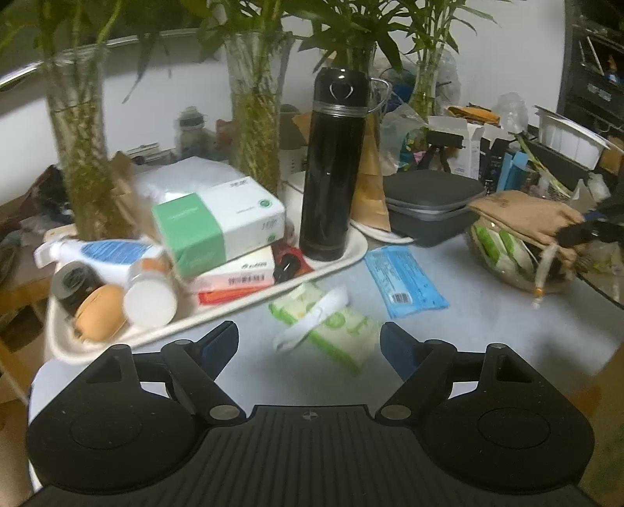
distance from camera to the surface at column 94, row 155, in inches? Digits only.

11.1

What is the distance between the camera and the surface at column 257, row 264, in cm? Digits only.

31.5

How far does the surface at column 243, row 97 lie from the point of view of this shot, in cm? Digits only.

35.1

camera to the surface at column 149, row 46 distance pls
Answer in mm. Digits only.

268

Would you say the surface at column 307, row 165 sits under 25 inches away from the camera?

Yes

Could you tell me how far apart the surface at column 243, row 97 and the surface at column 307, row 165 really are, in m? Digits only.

0.148

